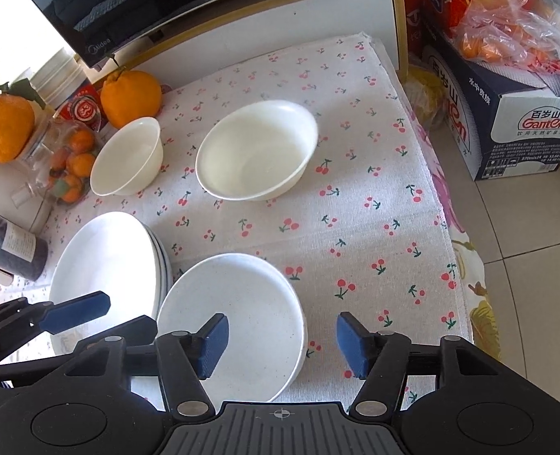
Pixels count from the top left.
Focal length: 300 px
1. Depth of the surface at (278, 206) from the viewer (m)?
0.268 meters
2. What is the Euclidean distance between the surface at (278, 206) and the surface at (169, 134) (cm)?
20.5 centimeters
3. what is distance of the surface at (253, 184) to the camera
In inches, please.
11.2 inches
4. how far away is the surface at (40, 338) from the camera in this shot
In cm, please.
30.0 centimeters
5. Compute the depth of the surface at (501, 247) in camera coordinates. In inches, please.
17.8 inches
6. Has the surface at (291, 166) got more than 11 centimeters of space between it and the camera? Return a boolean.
true
